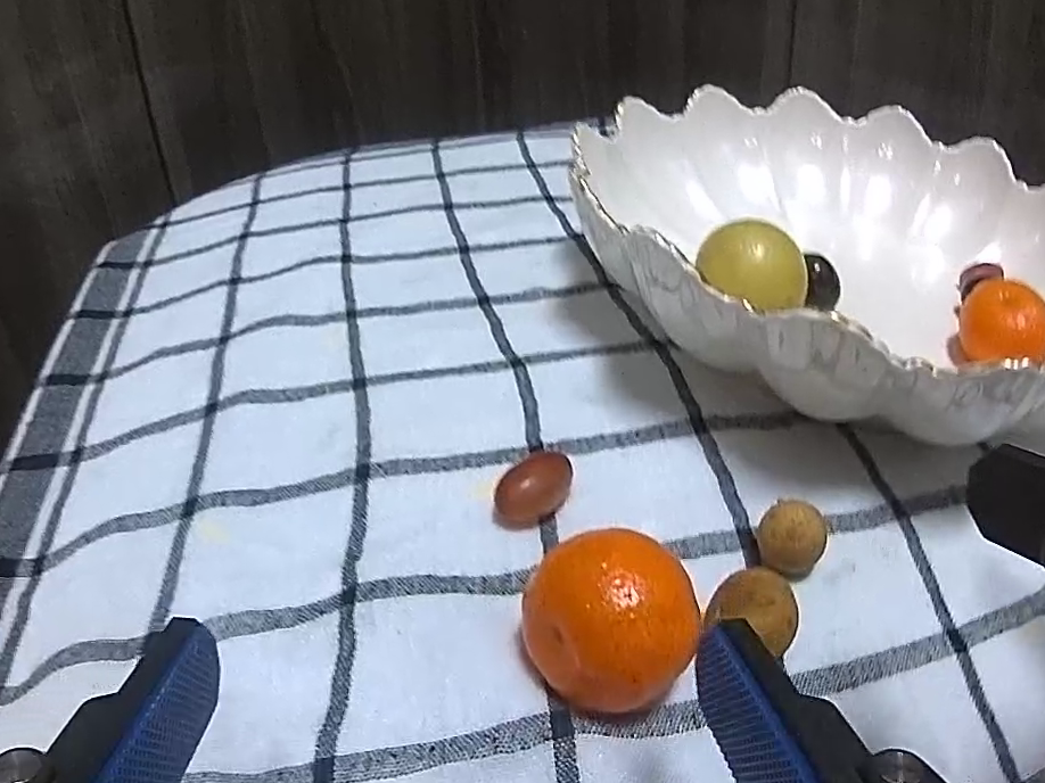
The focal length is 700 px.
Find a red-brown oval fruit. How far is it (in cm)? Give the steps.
Location: (534, 485)
Endpoints: (494, 519), (571, 464)
Apparent span = √((571 - 494)² + (519 - 464)²) = 95 px
Actual span ≈ 3.0 cm
Distance = focal length · actual span / apparent span = 700 · 3.0 / 95 = 22.1 cm
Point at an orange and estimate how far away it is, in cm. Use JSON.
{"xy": [609, 618], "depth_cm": 14.7}
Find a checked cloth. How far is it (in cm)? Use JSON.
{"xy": [295, 371], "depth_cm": 28.1}
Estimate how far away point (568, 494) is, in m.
0.225
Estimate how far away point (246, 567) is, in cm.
20.7
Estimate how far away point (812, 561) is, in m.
0.185
